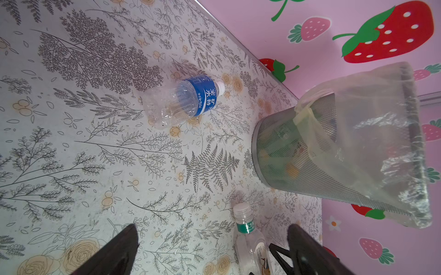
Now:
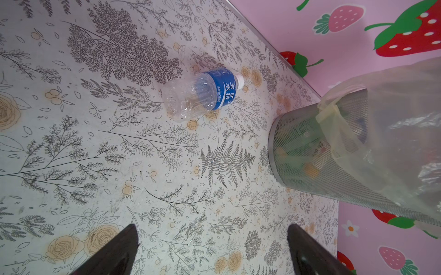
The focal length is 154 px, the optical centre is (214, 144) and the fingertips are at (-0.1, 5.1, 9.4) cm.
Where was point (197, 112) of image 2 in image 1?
[179, 118]
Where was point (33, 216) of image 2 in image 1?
[0, 237]
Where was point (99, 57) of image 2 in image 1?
[73, 66]
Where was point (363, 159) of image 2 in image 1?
[335, 157]
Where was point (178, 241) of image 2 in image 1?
[164, 250]
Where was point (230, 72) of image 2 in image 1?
[210, 79]
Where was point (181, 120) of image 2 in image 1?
[162, 127]
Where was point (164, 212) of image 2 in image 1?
[148, 221]
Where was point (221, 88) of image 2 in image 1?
[201, 95]
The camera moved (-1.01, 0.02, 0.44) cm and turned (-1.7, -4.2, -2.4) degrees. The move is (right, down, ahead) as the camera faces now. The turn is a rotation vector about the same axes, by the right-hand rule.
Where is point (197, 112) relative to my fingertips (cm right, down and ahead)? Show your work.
Same point in image 1: (179, 118)
Lens distortion: small
With the camera's turn undone = (179, 118) rotated by (1.7, 4.2, 2.4) degrees = (192, 112)
Disparity in x = 192 − 197 = -5 px, too small to triangulate
Depth by eye ≈ 26.6 cm
Right of the camera ≈ -3.0 cm
Down from the camera ≈ -5.1 cm
Offset = (right, down, depth) − fingertips = (-3.0, -5.1, 26.6) − (-0.1, 5.1, 9.4) = (-2.9, -10.2, 17.2) cm
Between the fingers? no
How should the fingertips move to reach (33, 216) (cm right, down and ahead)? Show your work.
Same point in image 1: (0, 237)
Lens distortion: small
With the camera's turn undone = (0, 237) rotated by (1.7, 4.2, 2.4) degrees = (30, 215)
Disparity in x = 30 − 33 = -3 px, too small to triangulate
Depth by eye ≈ 17.6 cm
Right of the camera ≈ -20.7 cm
Down from the camera ≈ 7.7 cm
Offset = (right, down, depth) − fingertips = (-20.7, 7.7, 17.6) − (-0.1, 5.1, 9.4) = (-20.6, 2.6, 8.2) cm
Between the fingers? no
